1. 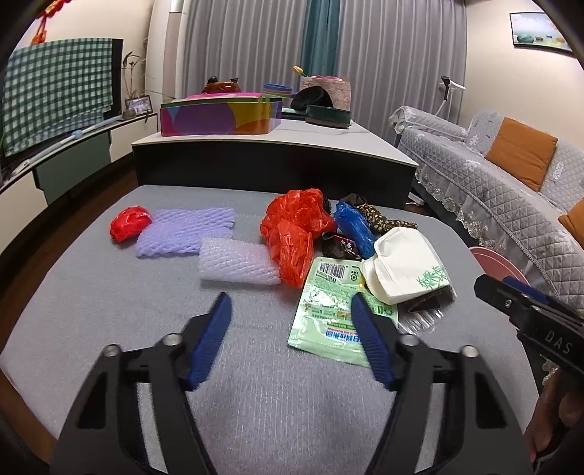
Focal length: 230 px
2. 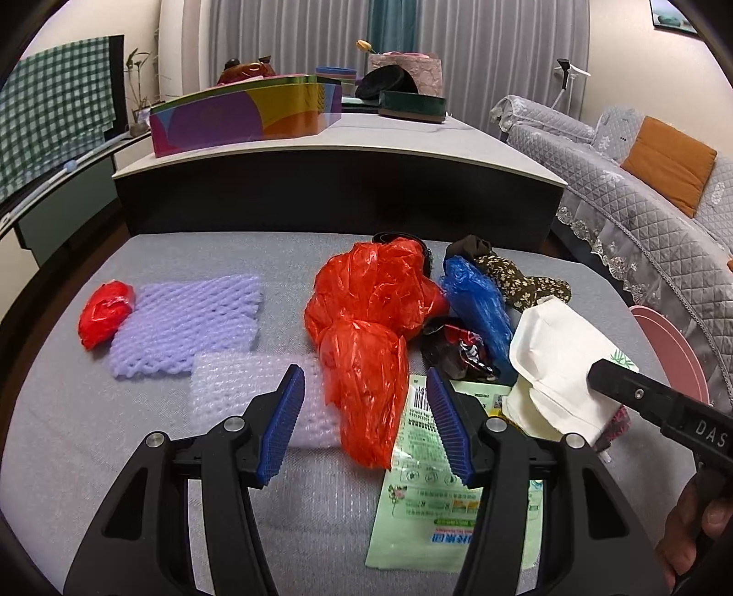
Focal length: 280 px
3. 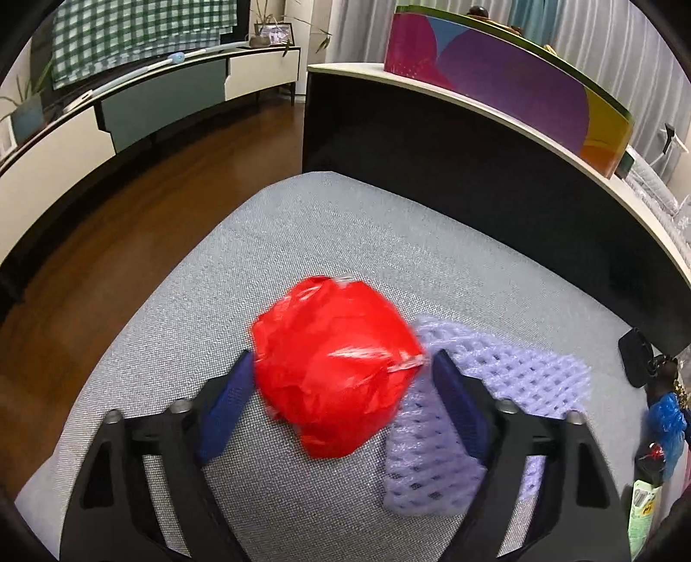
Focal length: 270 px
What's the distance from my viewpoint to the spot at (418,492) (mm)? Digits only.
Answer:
82
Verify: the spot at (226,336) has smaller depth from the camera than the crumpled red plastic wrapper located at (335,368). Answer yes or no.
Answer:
no
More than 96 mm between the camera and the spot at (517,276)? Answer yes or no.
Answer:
yes
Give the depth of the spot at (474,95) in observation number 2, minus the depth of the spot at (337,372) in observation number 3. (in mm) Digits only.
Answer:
1440
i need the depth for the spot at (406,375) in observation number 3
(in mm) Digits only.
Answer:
99
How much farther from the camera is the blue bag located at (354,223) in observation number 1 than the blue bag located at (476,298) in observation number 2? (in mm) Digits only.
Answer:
101
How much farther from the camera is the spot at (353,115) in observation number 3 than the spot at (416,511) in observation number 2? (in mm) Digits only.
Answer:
80
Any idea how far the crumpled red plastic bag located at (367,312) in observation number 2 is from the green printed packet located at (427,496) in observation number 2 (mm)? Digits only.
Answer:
103
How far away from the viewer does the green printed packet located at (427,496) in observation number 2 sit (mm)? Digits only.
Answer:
110
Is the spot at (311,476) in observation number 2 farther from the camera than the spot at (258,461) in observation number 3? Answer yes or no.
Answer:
yes
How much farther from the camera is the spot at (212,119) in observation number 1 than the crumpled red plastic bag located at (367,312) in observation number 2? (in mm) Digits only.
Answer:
214
